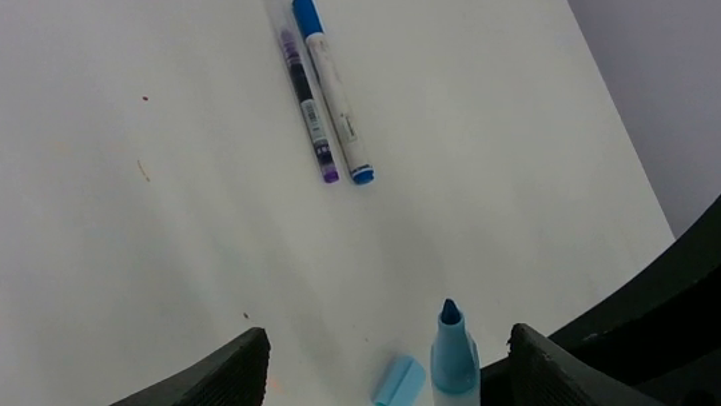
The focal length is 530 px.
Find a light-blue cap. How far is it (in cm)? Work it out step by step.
Position in the image: (398, 387)
Opposite edges: (384, 379), (417, 396)
Size in the image = √((417 − 384)² + (396 − 379)²) = 37 px
Actual size ≈ 2.4 cm
Depth = focal length × actual size ÷ size in the image = 530 × 2.4 ÷ 37 = 34.4 cm
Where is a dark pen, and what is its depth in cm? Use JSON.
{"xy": [305, 103], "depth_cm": 35.7}
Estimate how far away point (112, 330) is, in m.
0.26
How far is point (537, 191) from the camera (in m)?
0.50
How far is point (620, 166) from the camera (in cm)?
62.0
